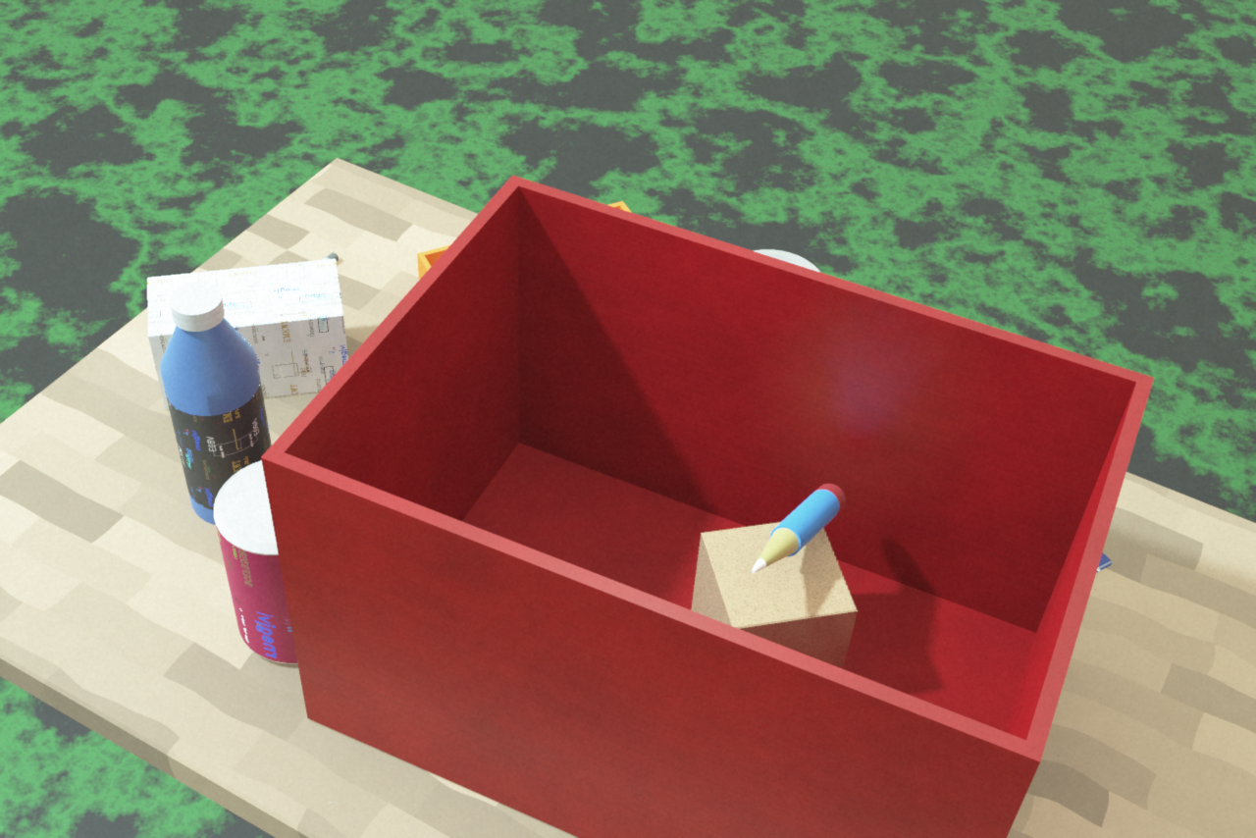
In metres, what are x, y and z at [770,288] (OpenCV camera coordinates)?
(0.081, -0.074, 0.848)

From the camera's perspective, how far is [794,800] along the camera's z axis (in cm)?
71.0

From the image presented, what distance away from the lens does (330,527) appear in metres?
0.728

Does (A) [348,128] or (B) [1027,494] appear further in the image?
(A) [348,128]

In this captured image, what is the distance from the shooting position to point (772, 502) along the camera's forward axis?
3.157 feet

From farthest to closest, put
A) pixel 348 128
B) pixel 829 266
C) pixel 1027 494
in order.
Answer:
pixel 348 128, pixel 829 266, pixel 1027 494

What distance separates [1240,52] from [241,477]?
2478 mm

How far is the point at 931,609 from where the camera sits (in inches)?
37.23

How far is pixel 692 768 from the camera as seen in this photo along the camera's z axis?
730mm

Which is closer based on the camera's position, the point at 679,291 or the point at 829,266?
the point at 679,291

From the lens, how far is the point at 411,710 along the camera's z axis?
0.811m

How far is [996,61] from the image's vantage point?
8.945 feet

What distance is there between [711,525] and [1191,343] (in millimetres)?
1442

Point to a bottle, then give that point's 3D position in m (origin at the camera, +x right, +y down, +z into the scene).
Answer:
[212, 394], at (-0.247, -0.014, 0.889)

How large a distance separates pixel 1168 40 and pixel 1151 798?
227.4 cm

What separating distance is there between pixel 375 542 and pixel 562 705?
0.124 m

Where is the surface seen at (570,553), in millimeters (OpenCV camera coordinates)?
(-37, 87, 963)

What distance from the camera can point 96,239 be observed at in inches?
88.01
